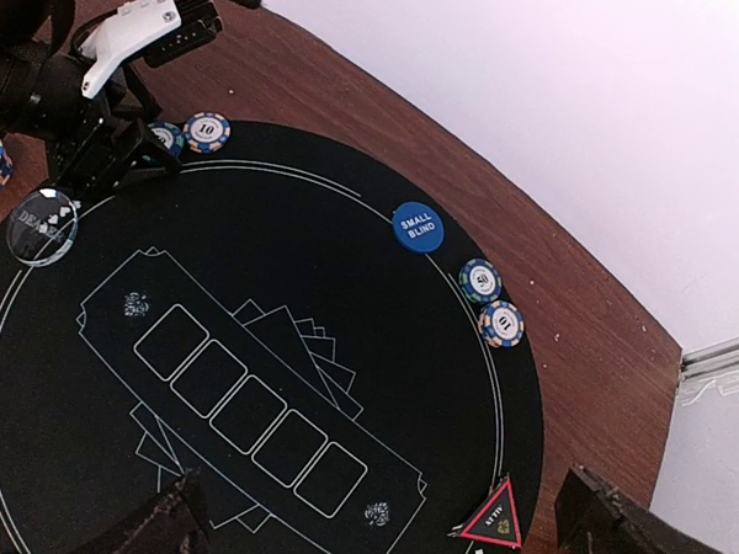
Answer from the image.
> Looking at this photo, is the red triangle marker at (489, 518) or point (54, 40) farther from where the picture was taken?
the red triangle marker at (489, 518)
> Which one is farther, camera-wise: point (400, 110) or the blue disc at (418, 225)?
point (400, 110)
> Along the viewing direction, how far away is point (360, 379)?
0.293 m
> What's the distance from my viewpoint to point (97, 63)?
0.191 m
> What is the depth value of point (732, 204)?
0.306 m
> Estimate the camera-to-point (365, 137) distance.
0.382 m
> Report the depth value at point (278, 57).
0.387 m
